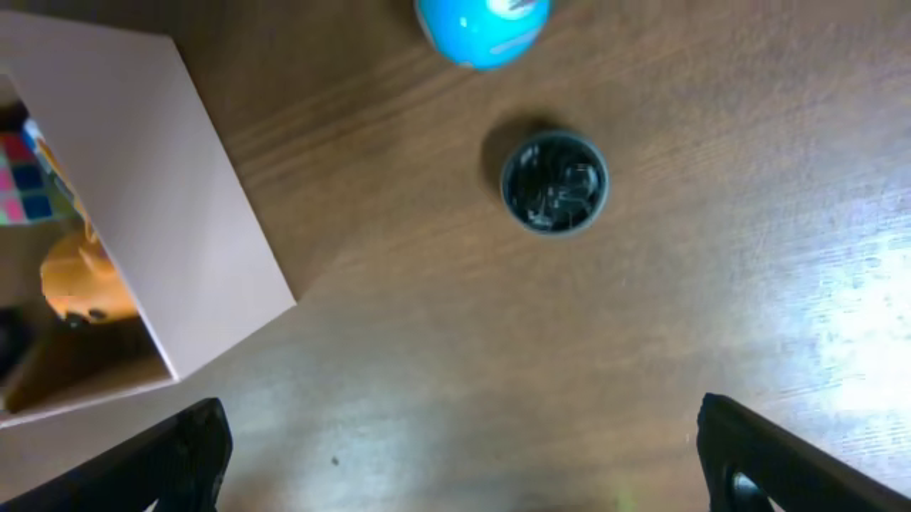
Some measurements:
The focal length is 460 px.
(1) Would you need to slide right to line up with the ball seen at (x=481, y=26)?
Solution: yep
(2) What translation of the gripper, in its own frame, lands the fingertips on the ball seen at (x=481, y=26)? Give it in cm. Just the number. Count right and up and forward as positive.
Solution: (1, 8, 14)
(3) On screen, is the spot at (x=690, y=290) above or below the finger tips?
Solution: above
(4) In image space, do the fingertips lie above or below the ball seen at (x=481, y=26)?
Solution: below
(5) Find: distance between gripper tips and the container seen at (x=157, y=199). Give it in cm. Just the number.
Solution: 23
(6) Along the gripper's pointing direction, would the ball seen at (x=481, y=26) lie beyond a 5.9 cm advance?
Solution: yep
